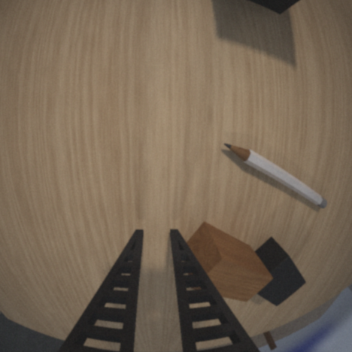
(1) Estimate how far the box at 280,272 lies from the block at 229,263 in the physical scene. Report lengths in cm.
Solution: 6.2 cm
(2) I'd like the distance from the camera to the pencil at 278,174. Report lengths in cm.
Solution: 10.0 cm
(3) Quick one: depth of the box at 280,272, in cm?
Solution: 10.2 cm
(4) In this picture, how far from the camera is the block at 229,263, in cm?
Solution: 7.8 cm
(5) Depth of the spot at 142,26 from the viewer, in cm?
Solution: 7.4 cm
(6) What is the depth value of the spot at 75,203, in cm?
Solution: 9.8 cm
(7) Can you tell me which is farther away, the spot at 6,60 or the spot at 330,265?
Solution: the spot at 330,265
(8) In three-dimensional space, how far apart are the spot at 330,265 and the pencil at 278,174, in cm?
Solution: 21.3 cm
